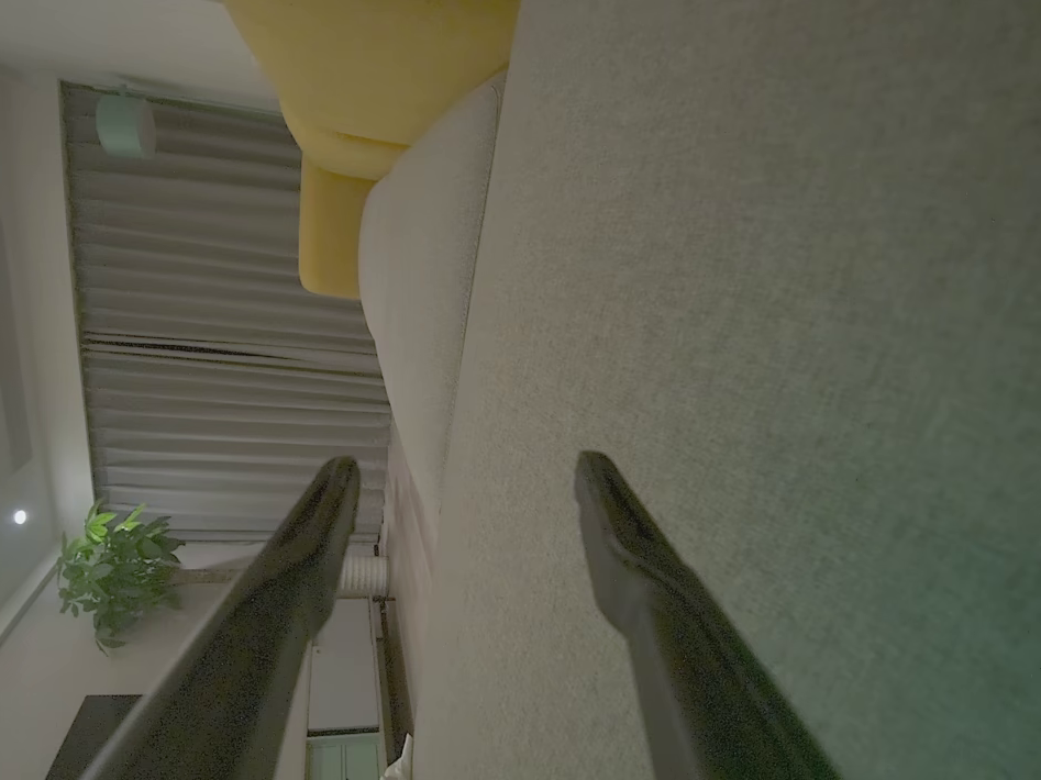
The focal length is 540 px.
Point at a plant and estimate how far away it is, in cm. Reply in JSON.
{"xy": [120, 564], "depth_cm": 309.3}
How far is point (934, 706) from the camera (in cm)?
9.9
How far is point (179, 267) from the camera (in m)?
3.365
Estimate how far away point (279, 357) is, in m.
3.669
